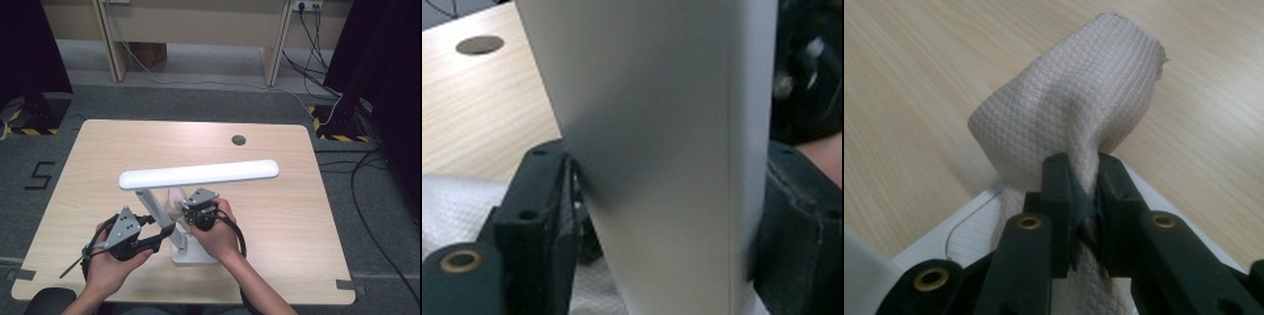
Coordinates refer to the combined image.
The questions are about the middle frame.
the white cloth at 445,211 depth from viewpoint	199 millimetres
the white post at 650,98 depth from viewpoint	68 millimetres
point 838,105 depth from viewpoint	143 millimetres
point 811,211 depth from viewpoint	73 millimetres
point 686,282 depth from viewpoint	95 millimetres
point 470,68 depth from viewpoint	457 millimetres
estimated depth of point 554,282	76 millimetres
